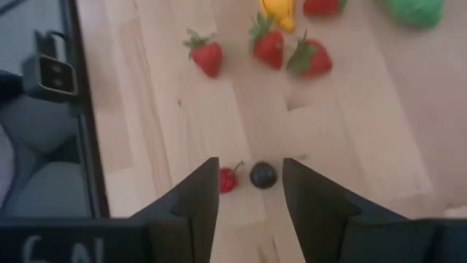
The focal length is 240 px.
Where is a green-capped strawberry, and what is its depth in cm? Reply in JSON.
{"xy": [309, 63], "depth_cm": 21.0}
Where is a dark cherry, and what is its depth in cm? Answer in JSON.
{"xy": [263, 174], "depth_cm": 21.8}
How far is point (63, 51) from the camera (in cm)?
31.4
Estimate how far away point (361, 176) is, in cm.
21.1
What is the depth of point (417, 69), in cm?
20.5
